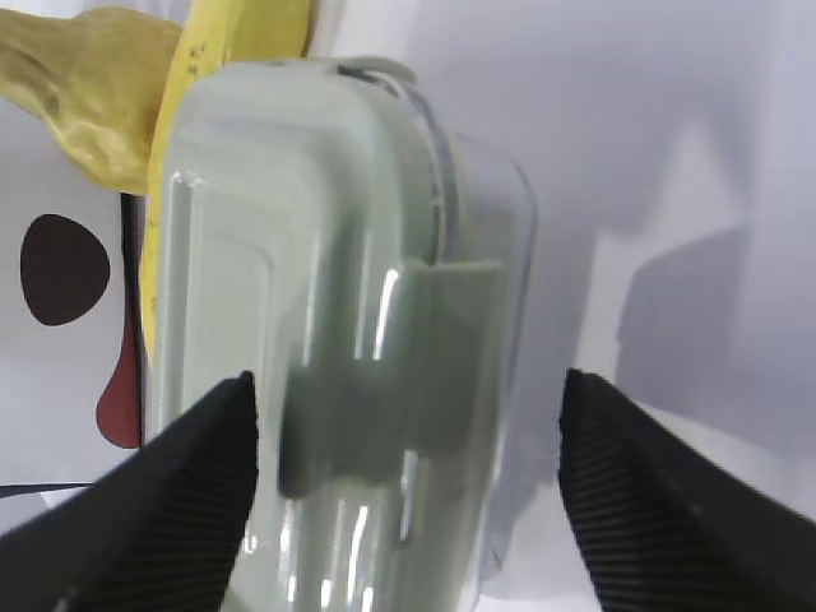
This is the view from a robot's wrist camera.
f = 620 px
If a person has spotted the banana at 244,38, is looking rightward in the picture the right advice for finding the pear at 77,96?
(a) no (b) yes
a
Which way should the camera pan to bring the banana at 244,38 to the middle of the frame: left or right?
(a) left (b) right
a
